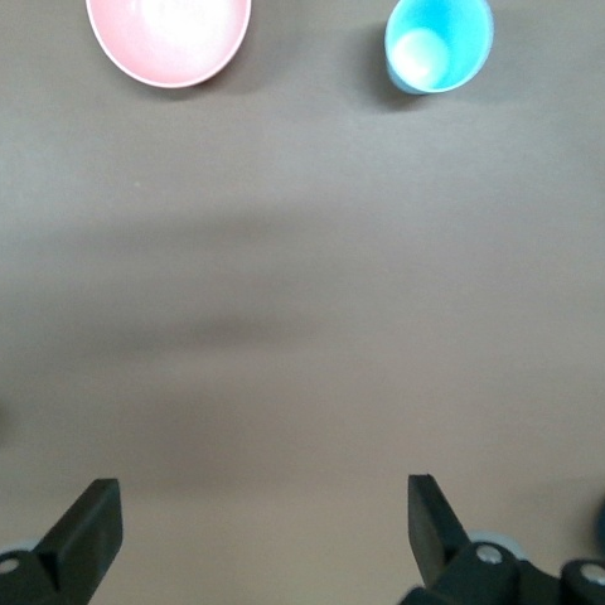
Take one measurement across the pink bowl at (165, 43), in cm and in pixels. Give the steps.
Real size ≈ 12.3 cm
Opposite edges: (100, 44), (240, 44)
Size in the image = 240 - 100 = 140 px
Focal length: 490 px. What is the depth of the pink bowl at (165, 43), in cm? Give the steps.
Distance from the camera = focal length × real size / size in the image = 490 × 12.3 / 140 = 43.0 cm
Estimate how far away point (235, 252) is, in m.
0.499
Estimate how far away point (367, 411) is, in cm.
53.2
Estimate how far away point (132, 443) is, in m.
0.561
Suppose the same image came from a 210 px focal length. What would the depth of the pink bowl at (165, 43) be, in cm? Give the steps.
Distance from the camera = focal length × real size / size in the image = 210 × 12.3 / 140 = 18.4 cm
